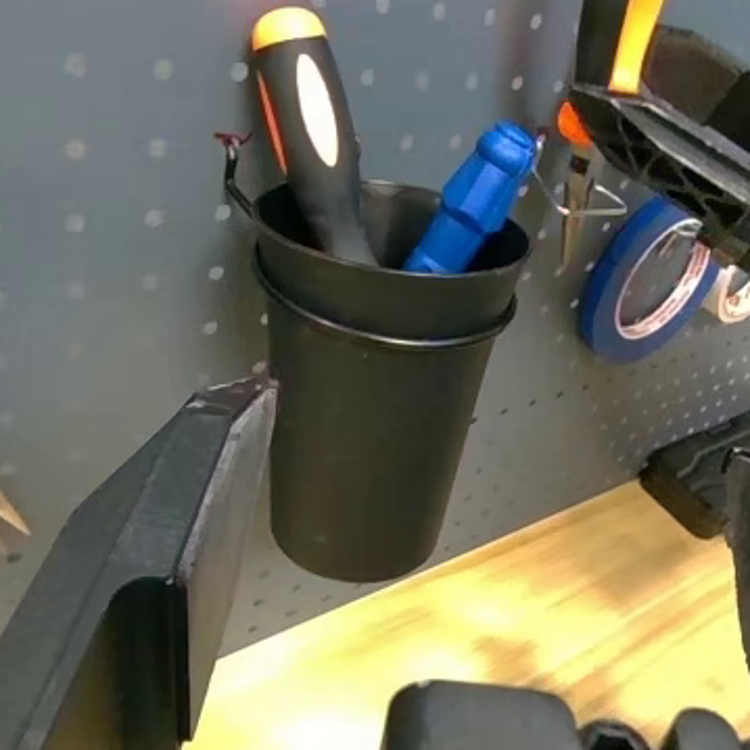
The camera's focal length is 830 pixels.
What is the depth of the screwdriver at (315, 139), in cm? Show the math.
Actual size ≈ 2.5 cm
Edge pixels: (274, 149), (354, 130)
Size in pixels = sqrt((354 - 274)^2 + (149 - 130)^2) = 82 px
Depth = focal length * actual size / size in pixels = 830 * 2.5 / 82 = 25.3 cm
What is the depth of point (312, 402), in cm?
24.6
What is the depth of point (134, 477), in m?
0.088
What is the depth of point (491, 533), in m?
0.581
